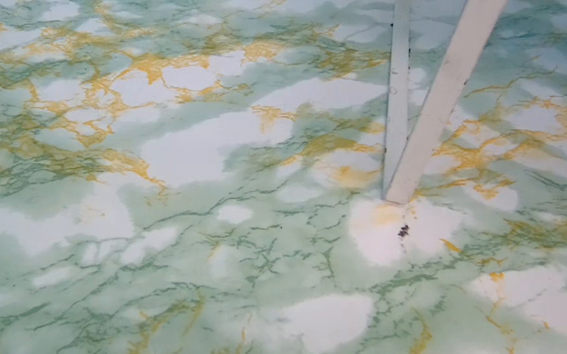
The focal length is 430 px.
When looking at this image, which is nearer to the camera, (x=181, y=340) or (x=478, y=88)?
(x=181, y=340)

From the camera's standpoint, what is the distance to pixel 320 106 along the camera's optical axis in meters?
0.281

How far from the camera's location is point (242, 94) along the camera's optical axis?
283mm

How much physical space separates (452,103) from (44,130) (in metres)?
0.223

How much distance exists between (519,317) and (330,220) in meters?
0.089

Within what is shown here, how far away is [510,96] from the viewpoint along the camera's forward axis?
303 mm

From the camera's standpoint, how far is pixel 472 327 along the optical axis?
0.660 ft

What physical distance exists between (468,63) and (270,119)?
125 mm

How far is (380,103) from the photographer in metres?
0.289

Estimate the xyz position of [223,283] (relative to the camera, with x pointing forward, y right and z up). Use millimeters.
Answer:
(200, -29, -46)

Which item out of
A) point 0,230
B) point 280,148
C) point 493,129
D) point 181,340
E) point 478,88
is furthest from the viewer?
point 478,88

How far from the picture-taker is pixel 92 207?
0.218 meters

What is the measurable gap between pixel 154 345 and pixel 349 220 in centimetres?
11.1

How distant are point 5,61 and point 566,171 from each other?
36.3cm

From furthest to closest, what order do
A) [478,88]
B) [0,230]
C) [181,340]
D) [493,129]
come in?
[478,88]
[493,129]
[0,230]
[181,340]

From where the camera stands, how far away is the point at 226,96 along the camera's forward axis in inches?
11.05

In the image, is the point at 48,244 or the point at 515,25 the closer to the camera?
the point at 48,244

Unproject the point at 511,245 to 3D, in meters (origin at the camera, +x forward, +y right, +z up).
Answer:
(0.230, 0.109, -0.031)

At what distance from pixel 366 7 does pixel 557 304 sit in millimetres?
242

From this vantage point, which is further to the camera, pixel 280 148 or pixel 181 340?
pixel 280 148

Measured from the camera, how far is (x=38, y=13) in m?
0.324

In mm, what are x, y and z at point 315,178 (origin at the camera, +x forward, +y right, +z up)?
(244, 17, 0)

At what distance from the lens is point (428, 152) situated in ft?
0.677
